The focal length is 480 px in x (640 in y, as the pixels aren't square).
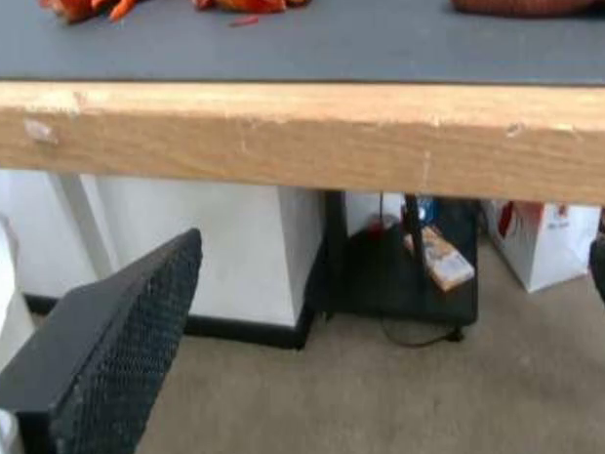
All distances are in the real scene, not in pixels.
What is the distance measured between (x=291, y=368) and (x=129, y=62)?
38.65 inches

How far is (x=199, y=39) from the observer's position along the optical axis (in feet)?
0.816

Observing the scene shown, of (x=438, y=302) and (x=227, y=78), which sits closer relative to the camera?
(x=227, y=78)

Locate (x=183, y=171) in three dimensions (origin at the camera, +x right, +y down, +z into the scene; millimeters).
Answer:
(-47, -17, 197)

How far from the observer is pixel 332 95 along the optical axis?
0.598 ft

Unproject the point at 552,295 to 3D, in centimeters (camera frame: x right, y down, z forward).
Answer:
(67.1, 13.9, 121.0)

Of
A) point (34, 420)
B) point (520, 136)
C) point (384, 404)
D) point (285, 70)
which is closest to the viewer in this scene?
point (34, 420)

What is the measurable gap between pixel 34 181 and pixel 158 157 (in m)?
1.176

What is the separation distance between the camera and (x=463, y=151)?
157 mm

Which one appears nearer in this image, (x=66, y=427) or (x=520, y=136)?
(x=66, y=427)

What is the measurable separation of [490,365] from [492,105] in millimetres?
1035

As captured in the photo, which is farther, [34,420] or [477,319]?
[477,319]

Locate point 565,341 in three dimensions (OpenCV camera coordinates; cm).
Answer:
(64.3, 21.1, 109.8)

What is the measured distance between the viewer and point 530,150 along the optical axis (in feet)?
0.493

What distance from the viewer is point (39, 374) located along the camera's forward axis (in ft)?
0.261

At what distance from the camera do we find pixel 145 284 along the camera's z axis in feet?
0.324

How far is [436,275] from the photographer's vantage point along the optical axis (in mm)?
1169

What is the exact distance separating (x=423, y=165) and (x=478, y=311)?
113.5cm

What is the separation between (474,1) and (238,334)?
1.085 m

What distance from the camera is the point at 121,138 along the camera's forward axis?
7.88 inches

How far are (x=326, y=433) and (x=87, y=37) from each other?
870 millimetres

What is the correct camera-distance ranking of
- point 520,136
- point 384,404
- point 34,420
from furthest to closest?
point 384,404, point 520,136, point 34,420

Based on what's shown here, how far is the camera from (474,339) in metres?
1.143
